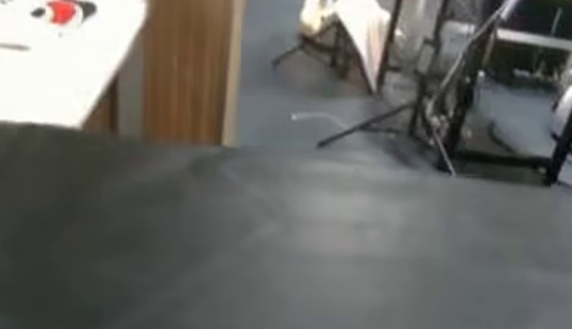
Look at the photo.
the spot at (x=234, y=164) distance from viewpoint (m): 0.42
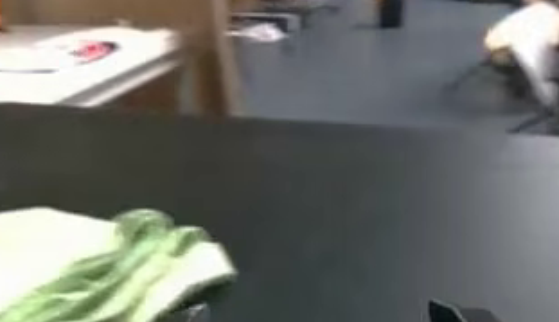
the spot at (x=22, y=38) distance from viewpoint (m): 1.32
